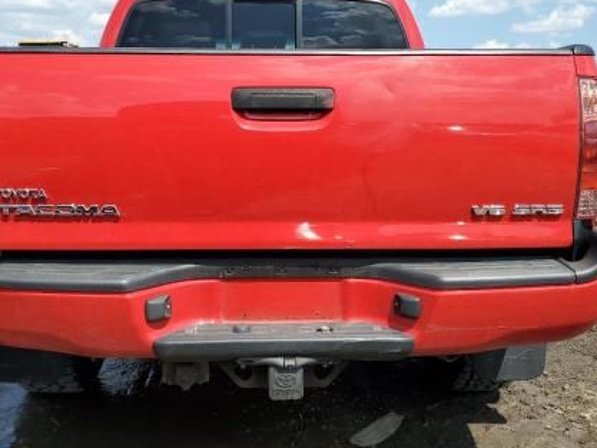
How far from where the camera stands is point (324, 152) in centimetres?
215

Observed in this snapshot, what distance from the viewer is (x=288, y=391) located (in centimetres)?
218

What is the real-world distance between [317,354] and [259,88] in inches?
35.0

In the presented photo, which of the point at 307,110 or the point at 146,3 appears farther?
the point at 146,3

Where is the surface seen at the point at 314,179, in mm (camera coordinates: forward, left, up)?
(2165, -52, 149)

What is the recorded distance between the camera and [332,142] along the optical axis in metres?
2.15

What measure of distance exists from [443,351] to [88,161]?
133 cm

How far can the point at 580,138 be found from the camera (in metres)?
2.19

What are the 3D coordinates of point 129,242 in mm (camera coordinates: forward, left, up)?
(2172, 572, -63)

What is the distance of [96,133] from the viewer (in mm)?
2078

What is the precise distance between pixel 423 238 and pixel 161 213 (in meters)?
0.89

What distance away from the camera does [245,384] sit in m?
2.38

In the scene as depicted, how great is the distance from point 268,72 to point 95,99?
579mm

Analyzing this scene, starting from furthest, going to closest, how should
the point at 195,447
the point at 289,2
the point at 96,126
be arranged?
the point at 289,2 → the point at 195,447 → the point at 96,126

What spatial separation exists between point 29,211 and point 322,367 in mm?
1171

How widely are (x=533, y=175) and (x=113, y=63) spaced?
1448 millimetres

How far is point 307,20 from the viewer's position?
3.86 metres

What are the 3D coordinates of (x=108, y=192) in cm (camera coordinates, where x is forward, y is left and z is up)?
(213, 64, 11)

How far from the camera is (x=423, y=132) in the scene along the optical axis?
2159 millimetres

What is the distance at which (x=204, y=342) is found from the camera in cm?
208

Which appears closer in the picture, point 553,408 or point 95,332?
point 95,332

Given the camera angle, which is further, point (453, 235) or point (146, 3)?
point (146, 3)

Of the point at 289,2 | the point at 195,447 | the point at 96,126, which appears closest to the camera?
the point at 96,126
